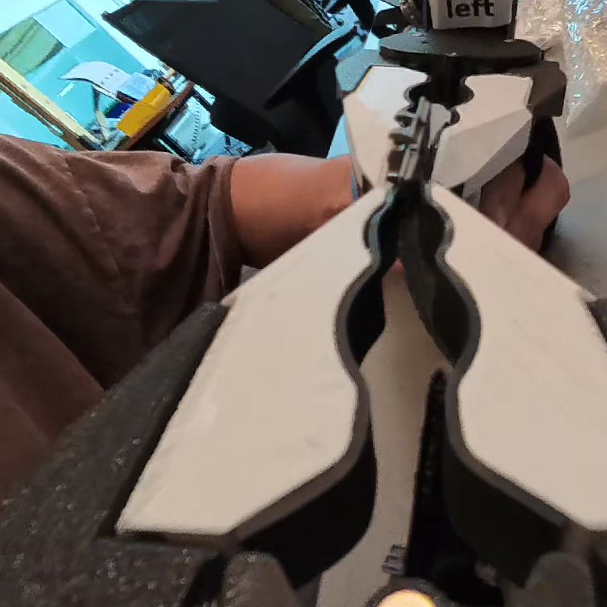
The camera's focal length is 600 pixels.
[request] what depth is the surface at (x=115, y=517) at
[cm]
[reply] approx. 7.2 cm
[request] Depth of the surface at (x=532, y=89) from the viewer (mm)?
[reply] approx. 203 mm
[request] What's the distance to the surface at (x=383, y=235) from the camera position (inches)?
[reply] approx. 4.7 in
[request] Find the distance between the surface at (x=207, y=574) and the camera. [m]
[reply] approx. 0.066 m
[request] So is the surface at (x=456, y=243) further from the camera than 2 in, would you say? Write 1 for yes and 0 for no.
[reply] 1
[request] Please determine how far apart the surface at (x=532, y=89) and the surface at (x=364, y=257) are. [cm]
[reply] approx. 14.1 cm
